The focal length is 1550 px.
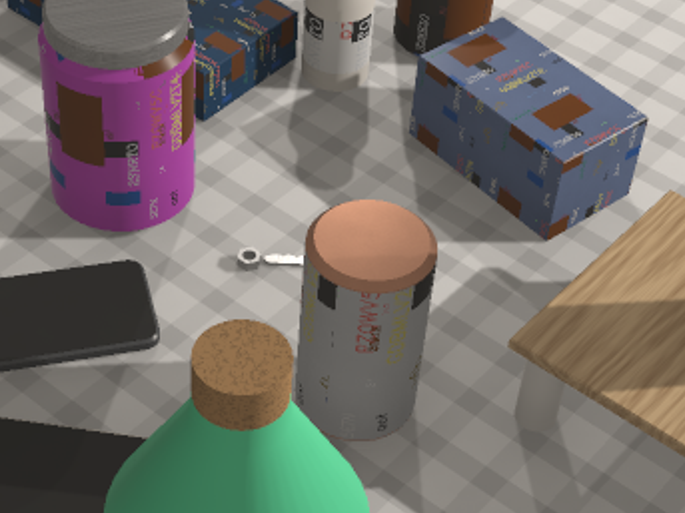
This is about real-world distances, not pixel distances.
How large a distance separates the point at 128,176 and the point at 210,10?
0.607 ft

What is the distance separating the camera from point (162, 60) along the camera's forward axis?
2.813ft

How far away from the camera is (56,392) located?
84.1 centimetres

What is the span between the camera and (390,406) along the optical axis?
81.2cm

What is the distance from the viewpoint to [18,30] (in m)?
1.072

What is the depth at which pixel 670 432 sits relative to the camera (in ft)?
2.521

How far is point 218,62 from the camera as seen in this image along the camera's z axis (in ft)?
3.263

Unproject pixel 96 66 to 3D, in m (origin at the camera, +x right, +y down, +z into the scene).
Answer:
(-0.135, -0.104, 0.845)

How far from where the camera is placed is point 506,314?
35.68 inches

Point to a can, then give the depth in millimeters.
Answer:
(364, 318), 759 millimeters

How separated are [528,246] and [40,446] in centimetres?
32.5

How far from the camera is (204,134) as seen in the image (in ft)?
3.296

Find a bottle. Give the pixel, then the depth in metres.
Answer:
[338,18], 1.004 metres

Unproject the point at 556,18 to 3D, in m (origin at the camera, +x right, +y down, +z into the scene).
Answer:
(0.154, -0.171, 1.122)
